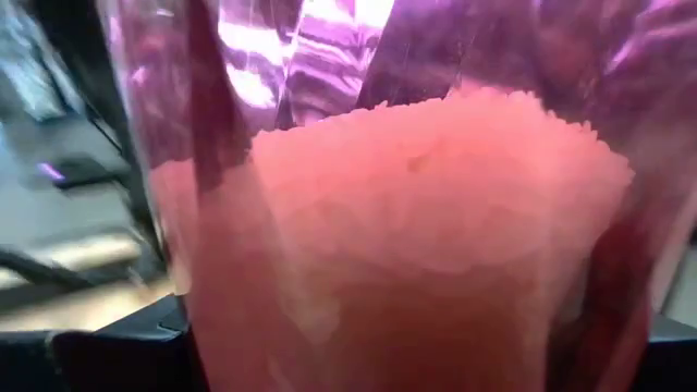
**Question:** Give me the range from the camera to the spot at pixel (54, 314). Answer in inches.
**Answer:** The spot at pixel (54, 314) sits about 20.8 inches away.

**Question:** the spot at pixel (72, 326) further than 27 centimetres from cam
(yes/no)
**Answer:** Yes.

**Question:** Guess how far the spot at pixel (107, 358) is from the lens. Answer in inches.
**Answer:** That's 1.6 inches.

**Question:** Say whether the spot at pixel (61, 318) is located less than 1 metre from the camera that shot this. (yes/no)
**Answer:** Yes.

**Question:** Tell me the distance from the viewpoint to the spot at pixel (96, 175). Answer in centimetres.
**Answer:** Close to 89.9 centimetres.

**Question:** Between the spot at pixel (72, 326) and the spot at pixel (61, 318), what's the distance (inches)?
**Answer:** Somewhere around 1.3 inches.

